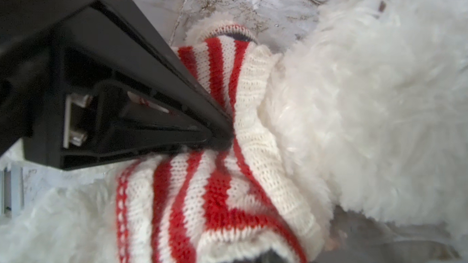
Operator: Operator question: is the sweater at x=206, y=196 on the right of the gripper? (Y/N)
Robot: N
